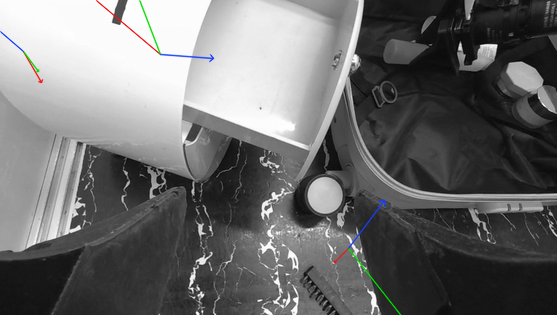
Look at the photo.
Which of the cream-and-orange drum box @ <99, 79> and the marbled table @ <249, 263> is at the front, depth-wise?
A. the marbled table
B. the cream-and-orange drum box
B
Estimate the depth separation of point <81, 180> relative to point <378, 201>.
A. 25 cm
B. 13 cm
A
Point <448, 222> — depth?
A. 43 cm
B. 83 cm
A
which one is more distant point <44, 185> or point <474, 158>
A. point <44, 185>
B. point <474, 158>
B
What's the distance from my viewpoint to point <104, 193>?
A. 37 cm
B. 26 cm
A
